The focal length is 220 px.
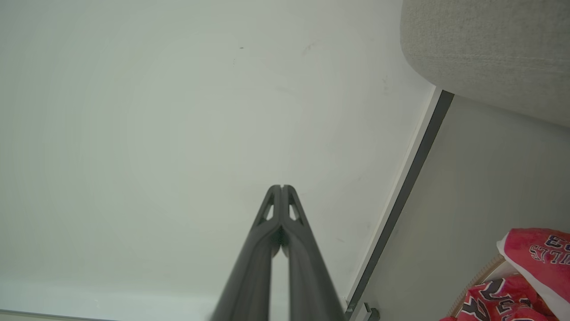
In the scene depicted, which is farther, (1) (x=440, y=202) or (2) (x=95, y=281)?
(2) (x=95, y=281)

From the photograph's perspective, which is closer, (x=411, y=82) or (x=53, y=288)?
(x=411, y=82)

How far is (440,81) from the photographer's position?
302mm

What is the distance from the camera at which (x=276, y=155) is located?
0.667 meters

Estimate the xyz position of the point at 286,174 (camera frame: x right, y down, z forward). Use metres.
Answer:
(0.004, -0.011, 0.701)

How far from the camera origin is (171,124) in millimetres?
606

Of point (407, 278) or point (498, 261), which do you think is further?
point (407, 278)

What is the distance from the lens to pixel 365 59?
54.6cm

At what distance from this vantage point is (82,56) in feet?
1.671

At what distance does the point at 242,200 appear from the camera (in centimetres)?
74.4

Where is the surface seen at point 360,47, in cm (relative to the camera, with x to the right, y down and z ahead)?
(18.9, -32.3, 53.3)

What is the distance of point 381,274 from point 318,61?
0.838 m

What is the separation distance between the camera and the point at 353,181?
727 mm

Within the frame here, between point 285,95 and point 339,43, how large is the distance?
0.180 metres

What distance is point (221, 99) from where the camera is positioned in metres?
0.580

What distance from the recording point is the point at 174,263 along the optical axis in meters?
0.879

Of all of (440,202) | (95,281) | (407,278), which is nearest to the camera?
(440,202)

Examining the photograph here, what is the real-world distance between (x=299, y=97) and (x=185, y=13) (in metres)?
0.325

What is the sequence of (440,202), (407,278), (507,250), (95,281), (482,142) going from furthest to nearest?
(95,281), (407,278), (440,202), (482,142), (507,250)

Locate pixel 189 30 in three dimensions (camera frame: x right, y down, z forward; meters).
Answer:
(-0.222, -0.343, 0.498)

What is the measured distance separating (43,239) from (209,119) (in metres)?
0.818

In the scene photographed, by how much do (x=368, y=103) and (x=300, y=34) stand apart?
253mm

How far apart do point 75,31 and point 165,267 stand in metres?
0.824
